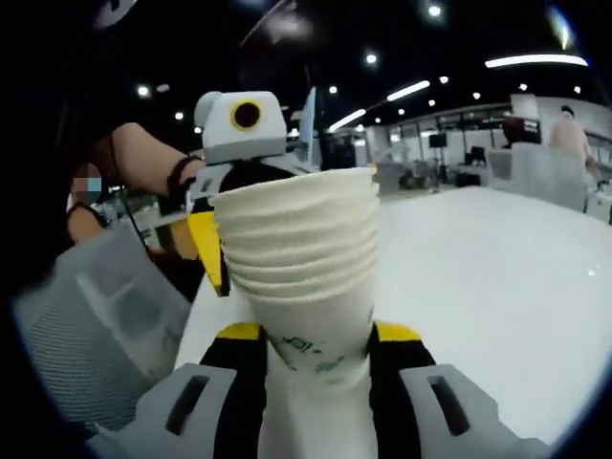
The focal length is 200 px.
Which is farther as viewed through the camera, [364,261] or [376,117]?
[376,117]

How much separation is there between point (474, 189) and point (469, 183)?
3445mm

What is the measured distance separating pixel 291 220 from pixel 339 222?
0.015 m

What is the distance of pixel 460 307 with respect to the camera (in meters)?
0.172

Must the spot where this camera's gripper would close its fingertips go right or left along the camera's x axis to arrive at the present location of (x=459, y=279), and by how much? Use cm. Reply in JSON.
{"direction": "right", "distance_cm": 18.0}

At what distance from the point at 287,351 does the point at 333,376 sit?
3.4 centimetres

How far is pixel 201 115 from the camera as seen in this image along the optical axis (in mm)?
140

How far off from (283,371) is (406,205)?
0.630m

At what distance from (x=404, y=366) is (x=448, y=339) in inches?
5.00

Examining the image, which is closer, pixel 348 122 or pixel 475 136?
pixel 475 136

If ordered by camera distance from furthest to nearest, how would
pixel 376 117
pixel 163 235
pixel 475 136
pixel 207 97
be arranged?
pixel 376 117 → pixel 475 136 → pixel 163 235 → pixel 207 97

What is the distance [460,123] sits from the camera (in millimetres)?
3606

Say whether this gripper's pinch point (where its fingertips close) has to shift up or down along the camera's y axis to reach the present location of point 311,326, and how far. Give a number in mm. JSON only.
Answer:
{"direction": "up", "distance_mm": 21}

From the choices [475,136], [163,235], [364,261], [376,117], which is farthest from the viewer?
[376,117]

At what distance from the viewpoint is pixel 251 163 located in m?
0.166

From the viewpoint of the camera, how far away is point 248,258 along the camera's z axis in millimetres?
63

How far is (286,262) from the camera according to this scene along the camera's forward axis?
6.1cm

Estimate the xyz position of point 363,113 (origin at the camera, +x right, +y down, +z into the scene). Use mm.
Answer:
(1395, -3499, 5077)

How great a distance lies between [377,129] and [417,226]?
222.84 inches

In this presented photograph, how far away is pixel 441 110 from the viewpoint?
3.859m

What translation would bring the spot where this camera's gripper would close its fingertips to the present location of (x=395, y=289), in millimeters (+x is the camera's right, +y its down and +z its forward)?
(88, 15, 108)

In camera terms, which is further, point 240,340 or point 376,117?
point 376,117

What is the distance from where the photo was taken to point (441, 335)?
0.148m

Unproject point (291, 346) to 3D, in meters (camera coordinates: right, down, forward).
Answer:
(-0.011, 0.050, 0.079)

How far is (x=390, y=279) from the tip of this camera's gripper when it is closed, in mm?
158

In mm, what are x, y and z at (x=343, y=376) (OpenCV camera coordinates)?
(16, 82, 94)

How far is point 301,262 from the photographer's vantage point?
0.061m
